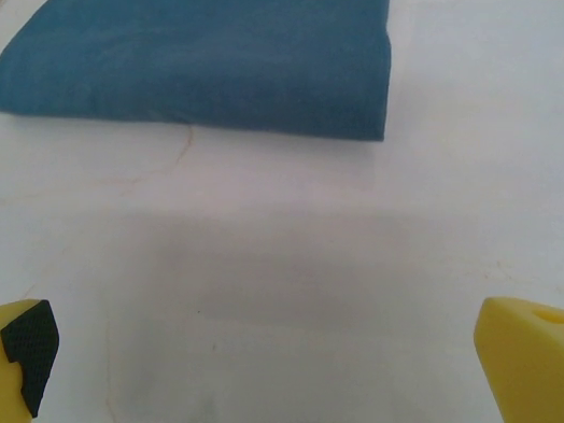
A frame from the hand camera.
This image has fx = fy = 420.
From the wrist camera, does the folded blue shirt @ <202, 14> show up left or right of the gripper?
Left.

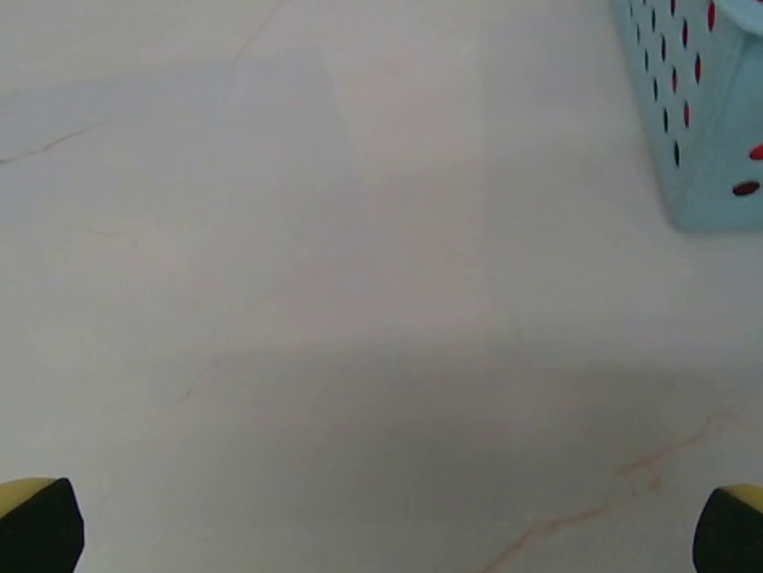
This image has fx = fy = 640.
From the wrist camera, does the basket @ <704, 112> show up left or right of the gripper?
Right.

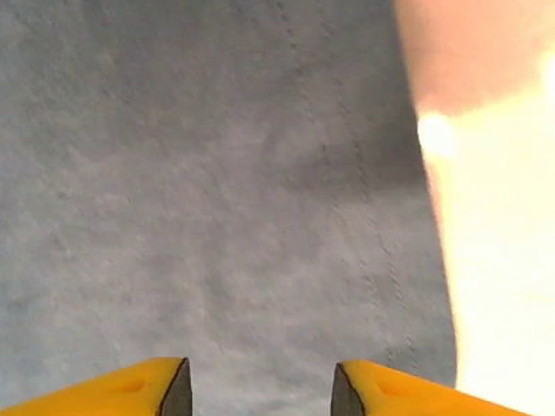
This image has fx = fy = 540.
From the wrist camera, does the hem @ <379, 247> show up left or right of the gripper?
Right.

